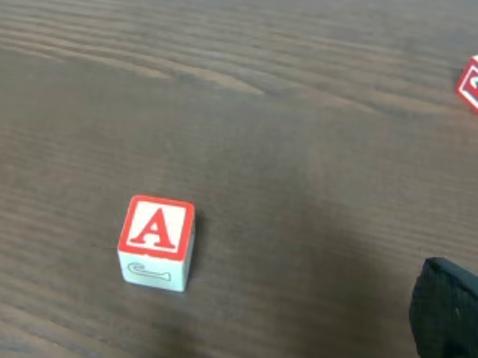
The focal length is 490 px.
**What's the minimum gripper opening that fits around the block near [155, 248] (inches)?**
about 1.2 in

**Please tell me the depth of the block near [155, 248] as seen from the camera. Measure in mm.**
about 213 mm

